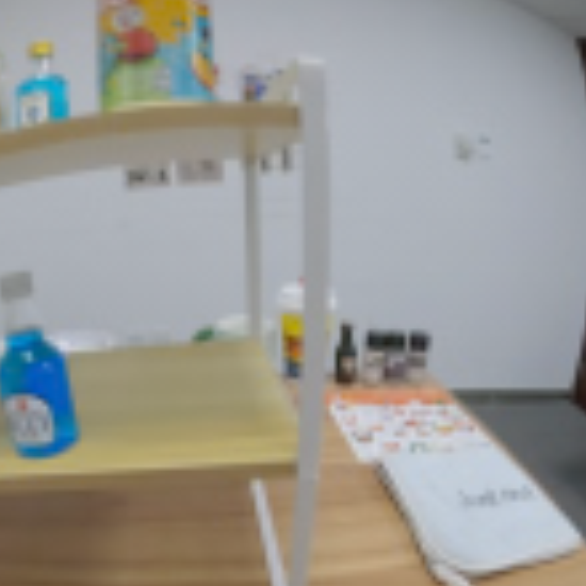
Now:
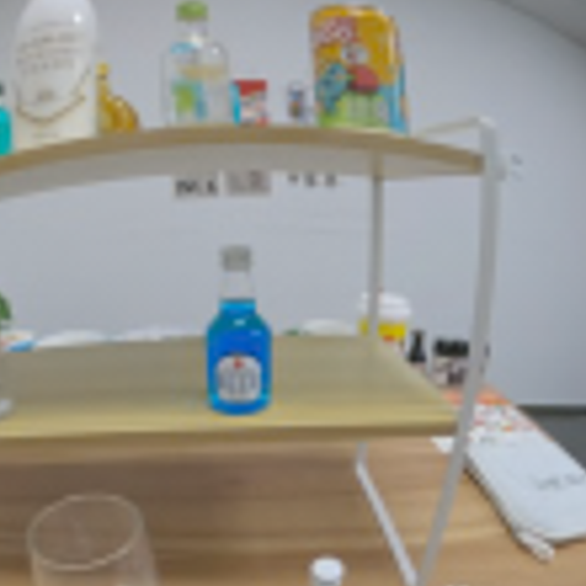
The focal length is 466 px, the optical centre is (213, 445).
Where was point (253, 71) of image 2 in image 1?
hidden
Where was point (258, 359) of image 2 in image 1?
[43, 398]
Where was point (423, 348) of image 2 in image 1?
[353, 343]
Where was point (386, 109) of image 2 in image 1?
[171, 75]
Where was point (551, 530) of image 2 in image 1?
[472, 561]
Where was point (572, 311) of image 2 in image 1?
[545, 293]
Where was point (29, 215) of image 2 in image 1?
out of view
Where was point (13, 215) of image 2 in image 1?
out of view
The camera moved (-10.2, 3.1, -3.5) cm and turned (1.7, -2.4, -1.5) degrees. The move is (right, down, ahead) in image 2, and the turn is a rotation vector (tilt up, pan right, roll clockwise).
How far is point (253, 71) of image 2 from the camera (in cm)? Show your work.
Match in image 1: hidden, so can't triangulate
Estimated depth ~ 149.2 cm
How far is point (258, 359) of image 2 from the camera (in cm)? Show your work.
Match in image 1: (43, 398)
Lens distortion: too large to triangulate
Estimated depth ~ 26.8 cm
